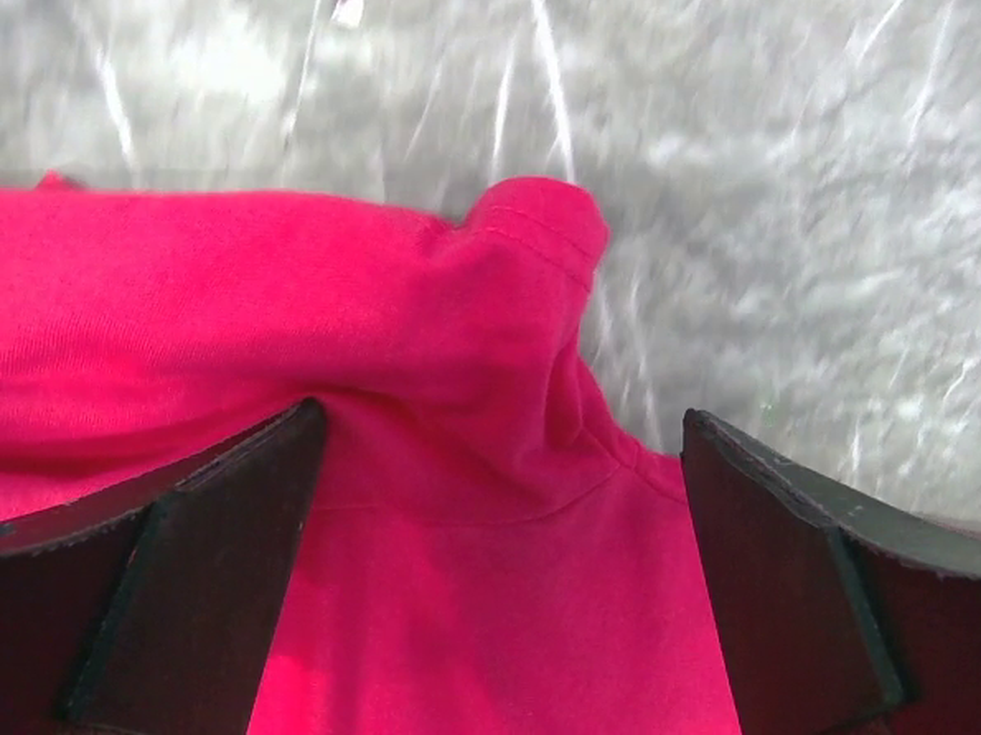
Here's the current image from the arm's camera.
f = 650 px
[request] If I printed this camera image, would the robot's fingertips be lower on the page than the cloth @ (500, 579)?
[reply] No
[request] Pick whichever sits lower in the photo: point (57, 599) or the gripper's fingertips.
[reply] Point (57, 599)
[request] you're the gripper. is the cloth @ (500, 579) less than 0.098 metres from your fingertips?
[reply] Yes
